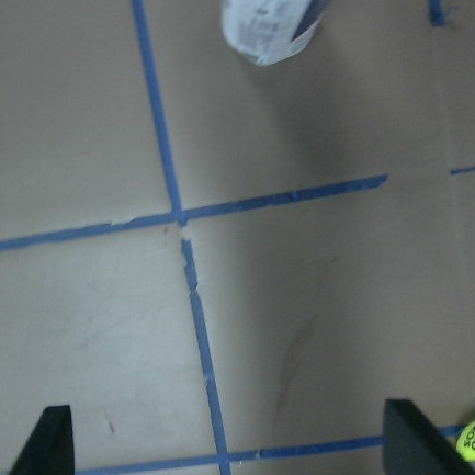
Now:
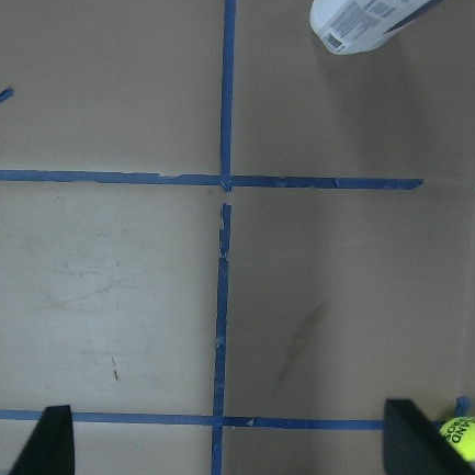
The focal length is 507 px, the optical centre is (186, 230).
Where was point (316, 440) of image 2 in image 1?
[329, 463]
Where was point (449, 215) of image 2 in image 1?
[423, 206]
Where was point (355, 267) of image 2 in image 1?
[333, 278]
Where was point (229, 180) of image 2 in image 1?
[183, 215]
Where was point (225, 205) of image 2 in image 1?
[184, 241]
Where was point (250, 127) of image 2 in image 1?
[193, 157]
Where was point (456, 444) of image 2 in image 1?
[474, 451]
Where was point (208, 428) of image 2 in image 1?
[215, 467]
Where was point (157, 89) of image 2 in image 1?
[90, 137]
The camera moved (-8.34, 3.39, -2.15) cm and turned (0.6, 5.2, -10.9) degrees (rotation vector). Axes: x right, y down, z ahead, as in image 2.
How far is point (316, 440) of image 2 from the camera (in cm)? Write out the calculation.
Match in image 1: (329, 463)
Lens distortion: small
Corrected for the turn = (329, 463) rotated by (-0.6, -5.2, 10.9) degrees = (235, 484)
Disparity in x = 235 - 316 = -81 px
Pixels from centre = 235 - 186 = 49 px
Depth = (focal length · move right - pixels from centre · move ahead) / disparity = (507 · (-8.34) - 49 · (-2.15)) / (-81) = (-4228.38 - (-105.35)) / (-81) = -4123.03 / (-81) = 50.9 cm
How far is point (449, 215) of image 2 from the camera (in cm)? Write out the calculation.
Match in image 1: (423, 206)
Lens distortion: small
Corrected for the turn = (423, 206) rotated by (-0.6, -5.2, 10.9) degrees = (369, 251)
Disparity in x = 369 - 449 = -80 px
Pixels from centre = 369 - 186 = 183 px
Depth = (focal length · move right - pixels from centre · move ahead) / disparity = (507 · (-8.34) - 183 · (-2.15)) / (-80) = (-4228.38 - (-393.45)) / (-80) = -3834.93 / (-80) = 47.9 cm
